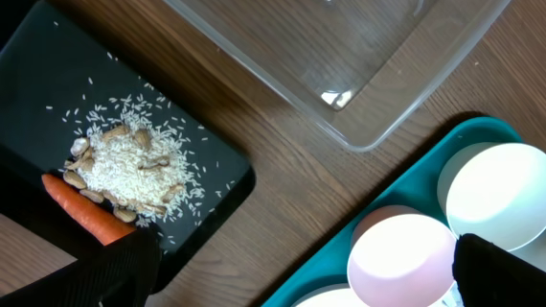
Query: Taking the cup as zero, is the gripper's sideways error toward the camera's left or right?
Result: Left
Query: Is the cup's center x pixel coordinate greater than the carrot's?
Result: Yes
